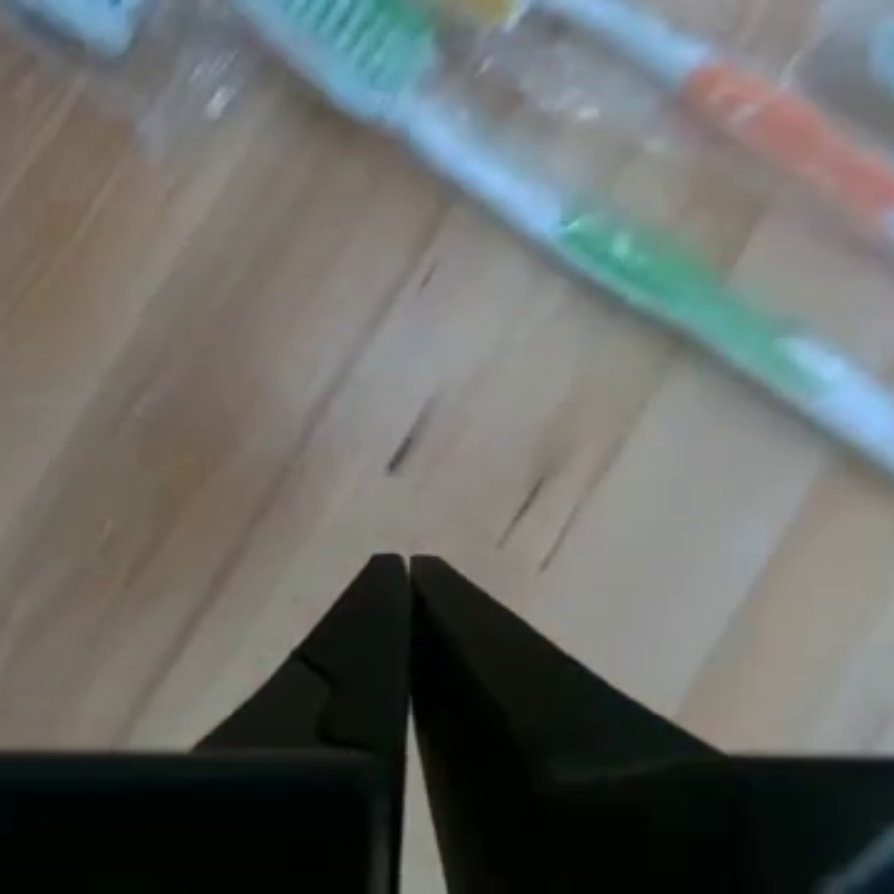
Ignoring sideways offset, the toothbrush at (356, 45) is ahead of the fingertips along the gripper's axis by 4.4 cm.
